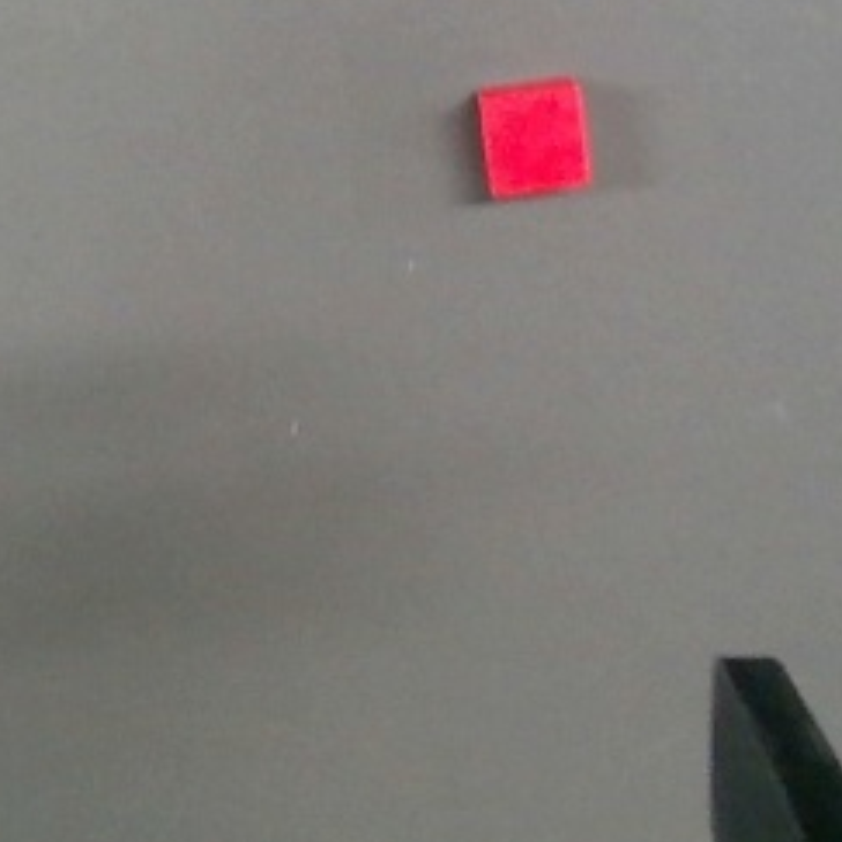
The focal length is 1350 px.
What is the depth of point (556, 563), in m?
0.543
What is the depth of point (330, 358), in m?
0.529
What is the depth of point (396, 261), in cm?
52.2
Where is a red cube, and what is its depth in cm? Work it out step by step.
Location: (528, 123)
Opposite edges: (528, 85), (542, 192)
Size in pixels = sqrt((542 - 528)^2 + (192 - 85)^2) = 108 px
True size ≈ 3.9 cm
Depth = focal length * true size / size in pixels = 1350 * 3.9 / 108 = 48.8 cm
